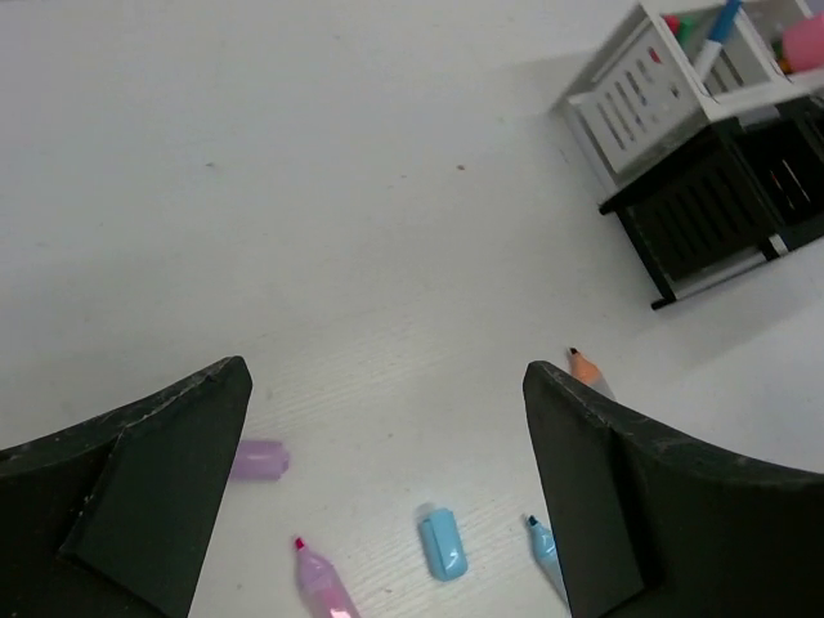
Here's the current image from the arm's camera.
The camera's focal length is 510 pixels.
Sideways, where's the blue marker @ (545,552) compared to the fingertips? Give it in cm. 10.7 centimetres right to line up with the blue marker @ (545,552).
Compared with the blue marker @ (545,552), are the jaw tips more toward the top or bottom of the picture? The jaw tips are closer to the top edge than the blue marker @ (545,552).
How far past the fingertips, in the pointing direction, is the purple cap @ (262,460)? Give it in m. The purple cap @ (262,460): 0.046 metres.
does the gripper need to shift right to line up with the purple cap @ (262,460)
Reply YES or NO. NO
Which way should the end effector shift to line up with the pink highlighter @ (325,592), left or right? Left, I think.
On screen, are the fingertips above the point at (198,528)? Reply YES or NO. YES.
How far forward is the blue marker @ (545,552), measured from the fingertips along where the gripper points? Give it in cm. About 1.4 centimetres along the axis.
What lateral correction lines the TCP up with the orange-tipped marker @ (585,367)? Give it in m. Just about 0.151 metres right.
